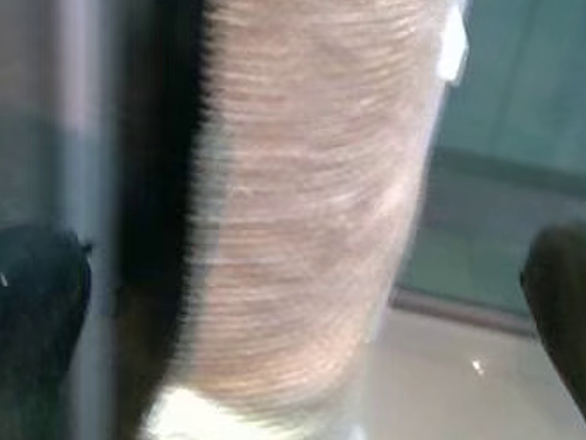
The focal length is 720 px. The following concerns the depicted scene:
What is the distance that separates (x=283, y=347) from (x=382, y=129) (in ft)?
0.120

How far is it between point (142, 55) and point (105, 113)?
0.42 inches

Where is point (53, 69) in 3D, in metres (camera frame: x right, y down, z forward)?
(-0.034, -0.021, 0.098)

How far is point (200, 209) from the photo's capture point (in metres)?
0.099

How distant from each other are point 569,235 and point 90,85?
0.222 feet

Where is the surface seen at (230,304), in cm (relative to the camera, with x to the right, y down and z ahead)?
(-0.9, 1.2, 10.5)

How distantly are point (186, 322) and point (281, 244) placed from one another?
0.75 inches

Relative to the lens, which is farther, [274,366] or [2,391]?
[274,366]

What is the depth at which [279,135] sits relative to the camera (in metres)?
0.093

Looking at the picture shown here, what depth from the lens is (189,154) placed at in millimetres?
96

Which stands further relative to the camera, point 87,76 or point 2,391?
point 87,76

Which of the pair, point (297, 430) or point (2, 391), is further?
point (297, 430)

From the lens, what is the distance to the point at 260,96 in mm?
89

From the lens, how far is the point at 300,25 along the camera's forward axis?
0.281 feet

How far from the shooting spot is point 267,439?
122 millimetres

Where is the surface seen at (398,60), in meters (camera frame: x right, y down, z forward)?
(0.014, -0.022, 0.098)

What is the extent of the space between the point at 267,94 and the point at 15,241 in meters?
0.035

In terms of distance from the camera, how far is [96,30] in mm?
94

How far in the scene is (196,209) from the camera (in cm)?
9.9

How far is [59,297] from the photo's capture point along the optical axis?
86mm

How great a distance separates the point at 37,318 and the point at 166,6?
0.136 ft
